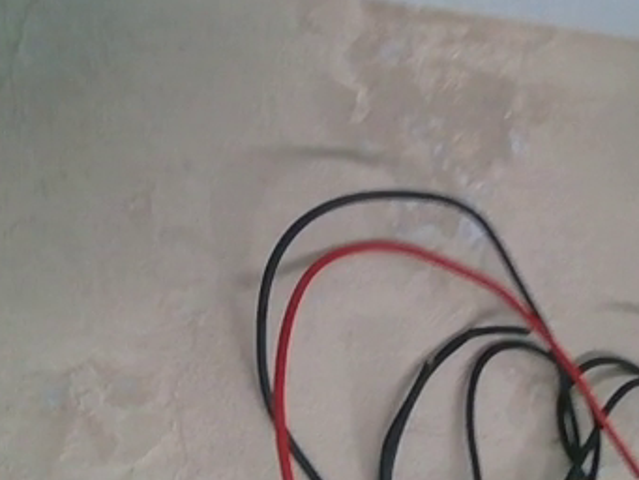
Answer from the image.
[request] What's the z-distance of point (x=205, y=270) from the camera, in cm? No need to be exact. Number only.
[reply] 23
[request] Give the depth of point (x=285, y=45) relative to the camera. (Unit: cm) No need to be exact. Number only.
[reply] 26
[request] Find out if point (x=446, y=160) is farther than 48 cm from the camera
Answer yes or no.
[reply] no
[request] which one is more distant point (x=555, y=321) or point (x=407, y=450)
[reply] point (x=555, y=321)
[request] Let me know the depth of point (x=544, y=441). (Unit: cm) No need to be exact. Number only.
[reply] 27
[request] Compute the depth of point (x=77, y=115) in camera coordinates. (Unit: cm) No need to be exact. Number only.
[reply] 22
[request] Please give distance of point (x=285, y=45) from point (x=446, y=160). (Unit: cm) No need to be exact. Number only.
[reply] 7
